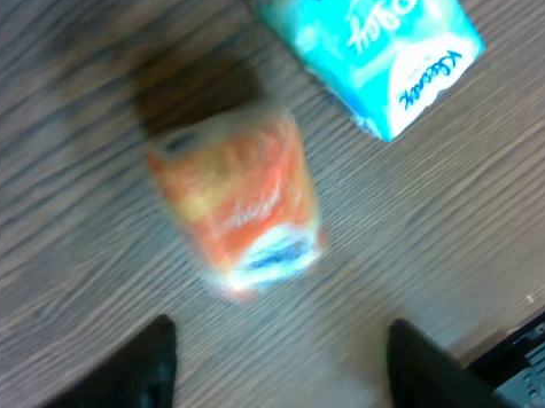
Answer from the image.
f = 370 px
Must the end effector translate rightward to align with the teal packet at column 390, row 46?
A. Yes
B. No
A.
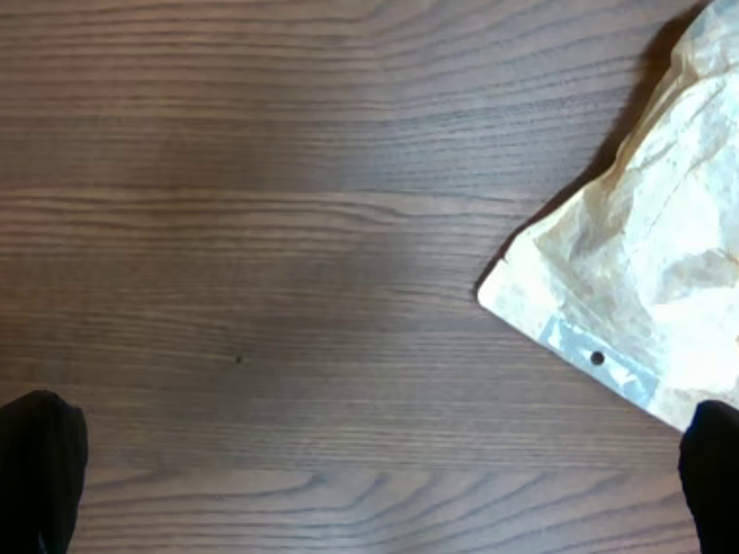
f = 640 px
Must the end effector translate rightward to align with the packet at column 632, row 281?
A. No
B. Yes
B.
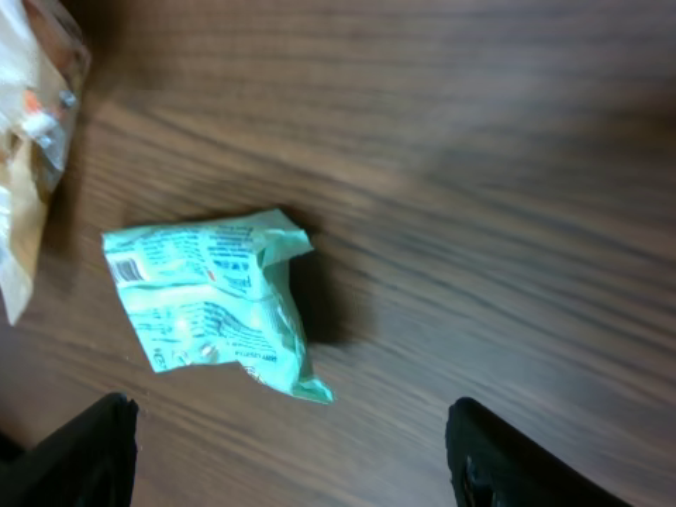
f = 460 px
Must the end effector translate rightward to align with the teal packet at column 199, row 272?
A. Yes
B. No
B.
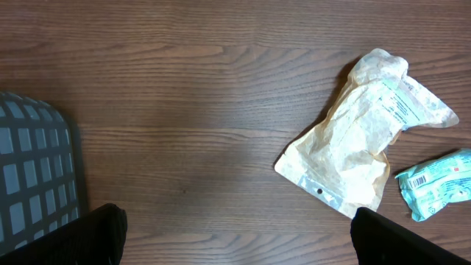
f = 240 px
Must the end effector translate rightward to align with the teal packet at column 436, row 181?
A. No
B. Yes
B.
